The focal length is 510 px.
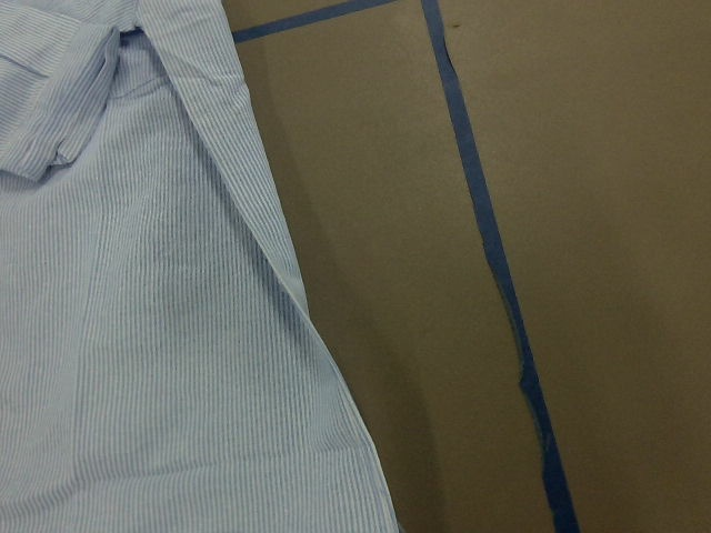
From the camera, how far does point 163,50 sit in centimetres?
32.4

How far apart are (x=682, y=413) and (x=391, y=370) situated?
5.21 inches

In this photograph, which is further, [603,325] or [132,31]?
[132,31]

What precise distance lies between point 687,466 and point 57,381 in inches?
12.43

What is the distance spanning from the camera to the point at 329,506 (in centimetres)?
23.2

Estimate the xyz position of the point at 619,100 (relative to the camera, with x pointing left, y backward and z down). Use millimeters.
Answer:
(-145, -284, -91)

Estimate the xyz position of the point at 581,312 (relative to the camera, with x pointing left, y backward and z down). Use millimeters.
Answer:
(-110, -251, 23)

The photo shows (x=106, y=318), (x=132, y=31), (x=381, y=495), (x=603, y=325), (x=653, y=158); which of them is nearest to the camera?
(x=381, y=495)

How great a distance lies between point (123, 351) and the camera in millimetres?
281

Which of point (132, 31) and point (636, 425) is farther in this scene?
point (132, 31)

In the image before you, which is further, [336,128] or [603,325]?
[336,128]

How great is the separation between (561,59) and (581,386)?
18.6 cm

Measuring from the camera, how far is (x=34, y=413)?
279 mm

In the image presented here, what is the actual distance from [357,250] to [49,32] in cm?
28.2

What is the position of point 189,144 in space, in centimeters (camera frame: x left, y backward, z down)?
(10.6, -32.5, -7.6)

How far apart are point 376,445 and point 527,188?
0.155 metres

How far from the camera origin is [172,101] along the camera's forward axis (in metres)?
0.330

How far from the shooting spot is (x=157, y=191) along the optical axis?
1.019ft

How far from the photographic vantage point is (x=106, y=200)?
0.322m

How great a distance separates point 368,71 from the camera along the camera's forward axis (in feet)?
1.045

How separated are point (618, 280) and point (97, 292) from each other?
0.283 meters

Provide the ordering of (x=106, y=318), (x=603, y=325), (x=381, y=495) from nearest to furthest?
(x=381, y=495)
(x=603, y=325)
(x=106, y=318)

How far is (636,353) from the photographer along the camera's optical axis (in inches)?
9.48
